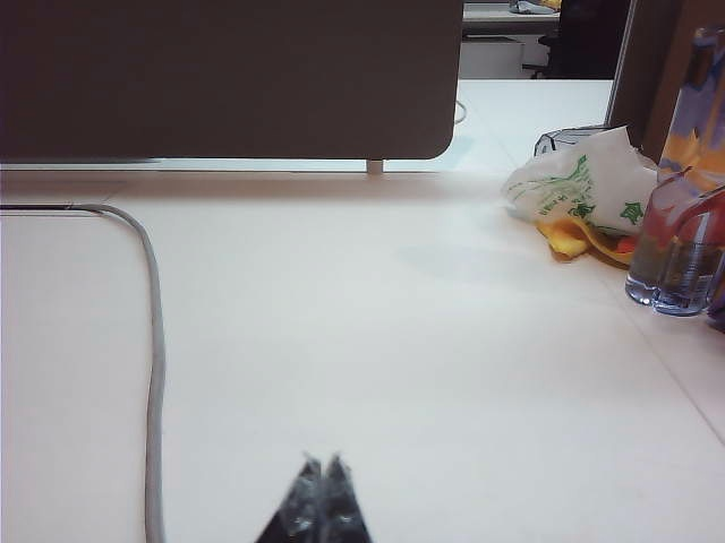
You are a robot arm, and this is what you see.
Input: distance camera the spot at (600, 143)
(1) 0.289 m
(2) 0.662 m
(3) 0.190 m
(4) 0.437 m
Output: (4) 0.437 m
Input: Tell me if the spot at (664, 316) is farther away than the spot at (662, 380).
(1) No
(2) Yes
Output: (2) Yes
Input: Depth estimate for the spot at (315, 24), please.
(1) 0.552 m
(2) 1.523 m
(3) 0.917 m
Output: (1) 0.552 m
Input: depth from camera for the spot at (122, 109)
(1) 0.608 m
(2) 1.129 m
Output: (1) 0.608 m
